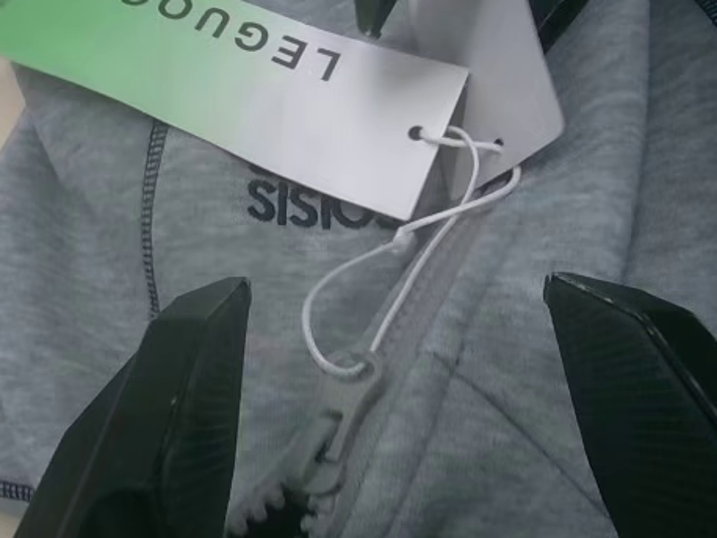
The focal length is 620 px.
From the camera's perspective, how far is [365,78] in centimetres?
15.8

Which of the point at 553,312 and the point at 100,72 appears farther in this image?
the point at 100,72

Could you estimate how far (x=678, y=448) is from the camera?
69 millimetres

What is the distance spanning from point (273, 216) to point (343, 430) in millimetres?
59

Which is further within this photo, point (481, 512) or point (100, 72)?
point (100, 72)

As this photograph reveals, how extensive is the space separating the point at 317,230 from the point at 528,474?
0.072m

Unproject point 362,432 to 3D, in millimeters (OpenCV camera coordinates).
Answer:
(1, 31, 118)

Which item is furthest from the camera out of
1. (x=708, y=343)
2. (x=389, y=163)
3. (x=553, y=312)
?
(x=389, y=163)

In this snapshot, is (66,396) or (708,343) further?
(66,396)

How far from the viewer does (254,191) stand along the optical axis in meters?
0.155

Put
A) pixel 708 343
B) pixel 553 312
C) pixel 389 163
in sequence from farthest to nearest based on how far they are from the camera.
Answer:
pixel 389 163 → pixel 553 312 → pixel 708 343

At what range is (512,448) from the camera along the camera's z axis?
119 millimetres

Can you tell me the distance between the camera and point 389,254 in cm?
14.2

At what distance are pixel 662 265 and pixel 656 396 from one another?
0.073 metres

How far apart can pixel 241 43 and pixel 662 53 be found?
0.109 metres

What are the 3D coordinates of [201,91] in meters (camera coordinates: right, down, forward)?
(-0.043, -0.049, 0.164)

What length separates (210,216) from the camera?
0.508ft

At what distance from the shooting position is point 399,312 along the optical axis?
0.430 feet

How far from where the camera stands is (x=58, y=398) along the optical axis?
159 mm

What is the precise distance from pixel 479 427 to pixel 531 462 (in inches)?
0.45

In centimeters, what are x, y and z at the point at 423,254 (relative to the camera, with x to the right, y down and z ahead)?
(1.4, -0.3, 13.5)

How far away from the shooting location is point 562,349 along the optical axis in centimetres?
10.2

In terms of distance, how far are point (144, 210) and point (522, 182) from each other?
95 mm
